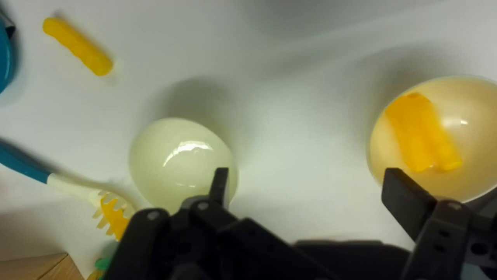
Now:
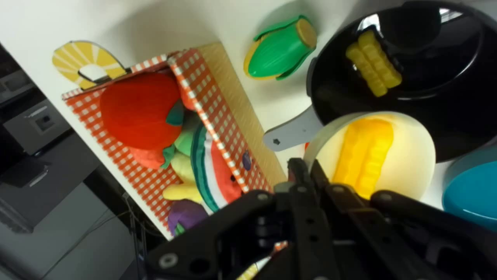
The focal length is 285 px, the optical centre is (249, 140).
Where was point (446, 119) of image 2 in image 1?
out of view
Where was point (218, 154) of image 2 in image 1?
out of view
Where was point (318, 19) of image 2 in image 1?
hidden
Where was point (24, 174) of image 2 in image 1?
out of view
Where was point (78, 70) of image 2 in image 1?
out of view
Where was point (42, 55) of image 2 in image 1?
out of view
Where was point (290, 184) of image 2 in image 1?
on the gripper
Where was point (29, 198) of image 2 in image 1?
out of view
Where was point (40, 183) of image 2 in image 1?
out of view
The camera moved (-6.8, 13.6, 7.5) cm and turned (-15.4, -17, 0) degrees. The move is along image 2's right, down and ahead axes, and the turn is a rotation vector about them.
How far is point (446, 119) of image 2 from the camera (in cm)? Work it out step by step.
Match in image 1: out of view, so can't triangulate
Estimated depth ≈ 21.4 cm
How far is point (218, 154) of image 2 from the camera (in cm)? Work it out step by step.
Match in image 1: out of view, so can't triangulate
Estimated depth ≈ 28.6 cm
